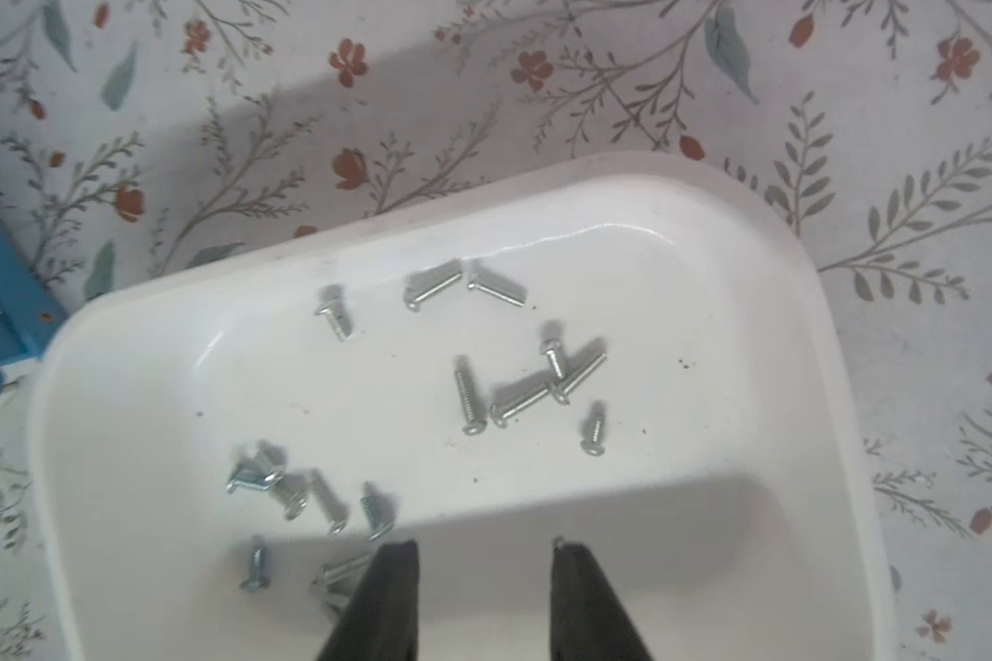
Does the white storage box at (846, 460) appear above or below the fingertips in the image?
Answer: Above.
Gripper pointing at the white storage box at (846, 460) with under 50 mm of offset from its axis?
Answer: Nope.
